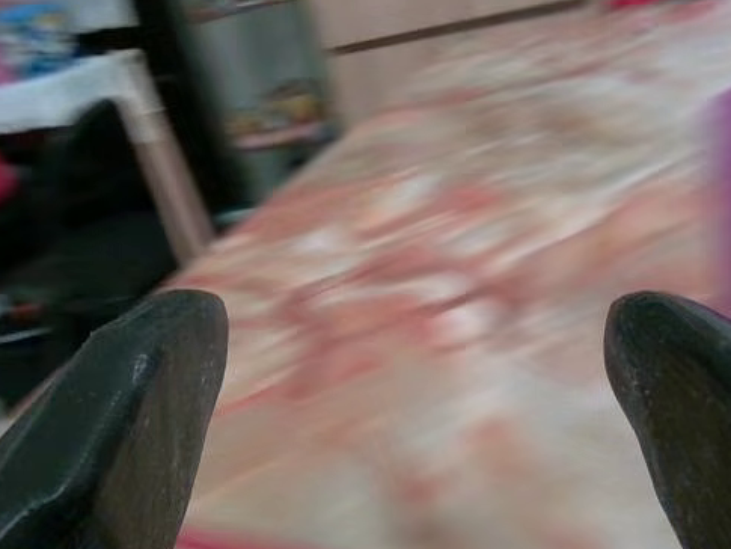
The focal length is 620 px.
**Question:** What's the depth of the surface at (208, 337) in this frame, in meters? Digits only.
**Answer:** 0.09

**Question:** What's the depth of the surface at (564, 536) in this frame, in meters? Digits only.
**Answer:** 0.16

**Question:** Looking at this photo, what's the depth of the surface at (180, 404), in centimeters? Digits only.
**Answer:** 8

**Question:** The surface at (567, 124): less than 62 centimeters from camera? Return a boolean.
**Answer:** True

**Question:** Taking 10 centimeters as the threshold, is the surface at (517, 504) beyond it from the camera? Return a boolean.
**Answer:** True

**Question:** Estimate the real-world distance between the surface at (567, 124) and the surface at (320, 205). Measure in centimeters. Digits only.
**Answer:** 21

